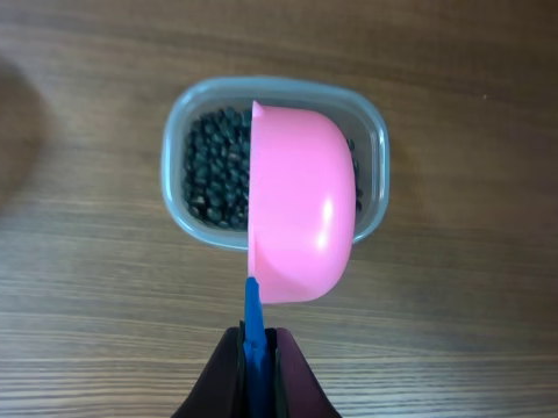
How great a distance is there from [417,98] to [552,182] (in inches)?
6.65

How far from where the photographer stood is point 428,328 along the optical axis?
361 millimetres

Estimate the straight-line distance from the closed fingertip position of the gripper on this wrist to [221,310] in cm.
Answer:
23.7

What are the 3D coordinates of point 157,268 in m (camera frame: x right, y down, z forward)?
(-0.102, 0.050, 0.312)

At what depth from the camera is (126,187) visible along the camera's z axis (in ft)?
1.017

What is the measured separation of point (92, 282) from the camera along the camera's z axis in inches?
11.82

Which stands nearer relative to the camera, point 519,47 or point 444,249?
point 444,249

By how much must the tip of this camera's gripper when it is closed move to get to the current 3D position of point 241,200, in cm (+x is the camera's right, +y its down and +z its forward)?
(-2.3, -4.1, 18.9)

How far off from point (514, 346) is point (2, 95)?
0.516 metres

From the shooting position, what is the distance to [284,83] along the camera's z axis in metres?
0.269

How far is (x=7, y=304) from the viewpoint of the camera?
11.23 inches

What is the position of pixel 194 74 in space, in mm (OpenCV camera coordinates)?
(-75, -118, 328)

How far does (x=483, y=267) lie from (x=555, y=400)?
151 mm

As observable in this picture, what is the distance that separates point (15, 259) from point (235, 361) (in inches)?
11.67

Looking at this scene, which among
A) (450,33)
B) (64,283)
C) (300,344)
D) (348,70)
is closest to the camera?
(64,283)

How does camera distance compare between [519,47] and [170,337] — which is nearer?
[170,337]

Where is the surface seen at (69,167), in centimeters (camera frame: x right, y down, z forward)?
(-17.3, -3.4, 30.1)

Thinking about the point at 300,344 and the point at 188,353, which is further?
the point at 300,344

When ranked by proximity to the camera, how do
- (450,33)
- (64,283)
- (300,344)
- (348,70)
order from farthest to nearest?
(450,33)
(348,70)
(300,344)
(64,283)

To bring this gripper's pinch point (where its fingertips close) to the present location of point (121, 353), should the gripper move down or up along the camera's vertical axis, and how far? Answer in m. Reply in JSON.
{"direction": "down", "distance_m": 0.084}

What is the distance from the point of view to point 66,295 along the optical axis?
295 millimetres

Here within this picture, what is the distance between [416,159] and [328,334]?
0.185 m

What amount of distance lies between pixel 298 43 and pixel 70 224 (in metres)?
0.257

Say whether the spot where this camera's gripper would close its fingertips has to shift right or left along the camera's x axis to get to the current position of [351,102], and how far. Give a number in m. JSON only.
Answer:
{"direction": "right", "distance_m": 0.058}

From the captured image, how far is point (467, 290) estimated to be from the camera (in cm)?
37.2

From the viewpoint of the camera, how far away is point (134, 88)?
31.6 cm

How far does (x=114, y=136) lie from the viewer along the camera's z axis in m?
0.310
